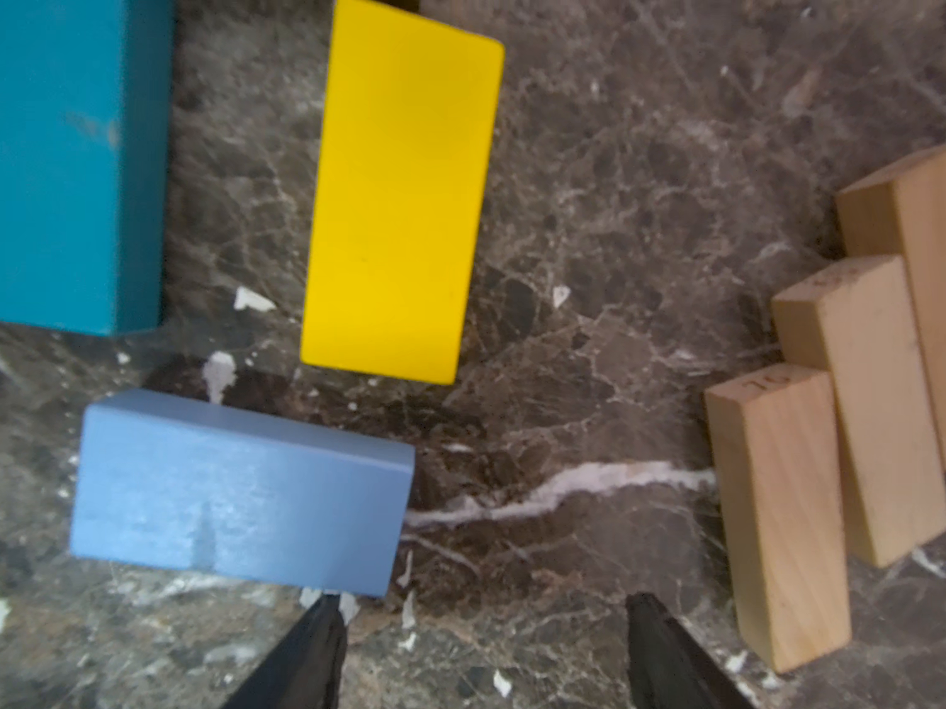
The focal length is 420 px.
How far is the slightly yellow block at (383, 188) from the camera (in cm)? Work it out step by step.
Physical size ≈ 2.9 cm
Opposite edges: (318, 179), (480, 202)
Size in the image = sqrt((480 - 318)^2 + (202 - 179)^2) = 164 px
Distance = focal length * physical size / size in the image = 420 * 2.9 / 164 = 7.4 cm
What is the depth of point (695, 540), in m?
0.121
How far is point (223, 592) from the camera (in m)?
0.101
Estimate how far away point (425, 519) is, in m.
0.106
